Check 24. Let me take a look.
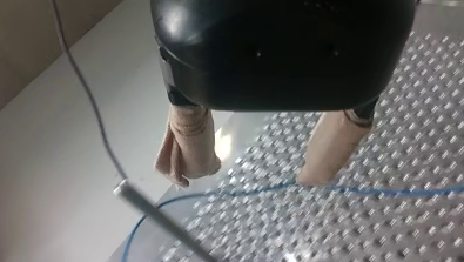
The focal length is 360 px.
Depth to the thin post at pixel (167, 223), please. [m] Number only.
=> 0.272
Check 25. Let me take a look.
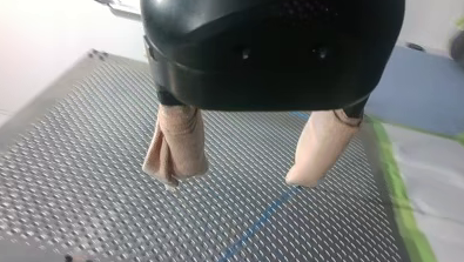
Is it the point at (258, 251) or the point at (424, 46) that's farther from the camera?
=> point at (424, 46)
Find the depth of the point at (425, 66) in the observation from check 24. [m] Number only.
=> 0.409
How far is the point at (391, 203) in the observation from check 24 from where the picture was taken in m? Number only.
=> 0.319
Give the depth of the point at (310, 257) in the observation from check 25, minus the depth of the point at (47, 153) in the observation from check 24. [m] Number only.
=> -1.136
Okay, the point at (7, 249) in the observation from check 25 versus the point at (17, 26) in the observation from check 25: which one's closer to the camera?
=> point at (7, 249) in the observation from check 25
